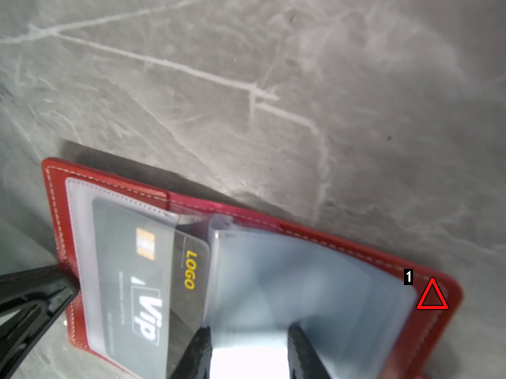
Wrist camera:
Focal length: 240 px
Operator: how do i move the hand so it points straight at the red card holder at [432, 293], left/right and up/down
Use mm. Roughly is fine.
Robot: right: 58 millimeters / up: 31 millimeters
